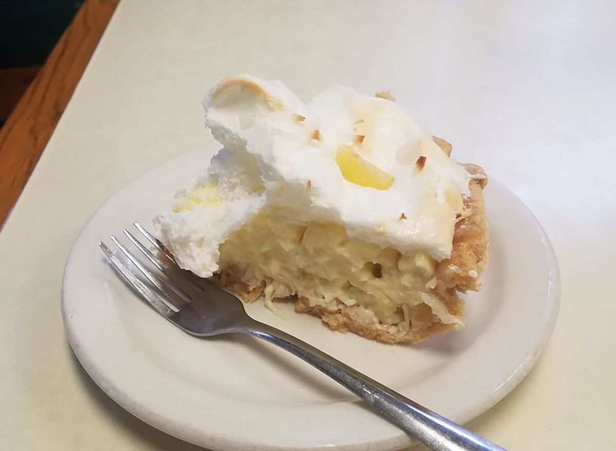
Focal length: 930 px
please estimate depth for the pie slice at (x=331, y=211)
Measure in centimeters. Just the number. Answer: 31.8
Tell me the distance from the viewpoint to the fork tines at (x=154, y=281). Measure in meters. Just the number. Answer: 0.341
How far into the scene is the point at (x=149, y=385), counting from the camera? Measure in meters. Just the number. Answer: 0.293
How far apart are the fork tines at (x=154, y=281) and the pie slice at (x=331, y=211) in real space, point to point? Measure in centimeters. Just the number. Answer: 7.3
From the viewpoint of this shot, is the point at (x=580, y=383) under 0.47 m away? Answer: yep
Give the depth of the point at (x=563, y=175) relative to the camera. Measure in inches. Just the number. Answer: 17.0
